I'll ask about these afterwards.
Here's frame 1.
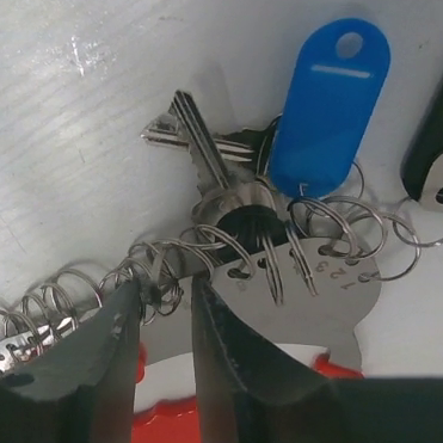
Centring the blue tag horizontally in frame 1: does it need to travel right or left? Left.
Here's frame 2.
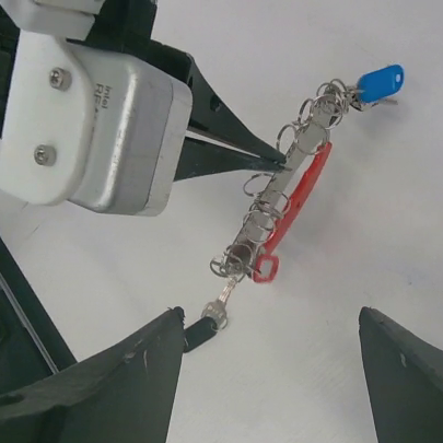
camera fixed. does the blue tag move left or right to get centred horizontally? Left.
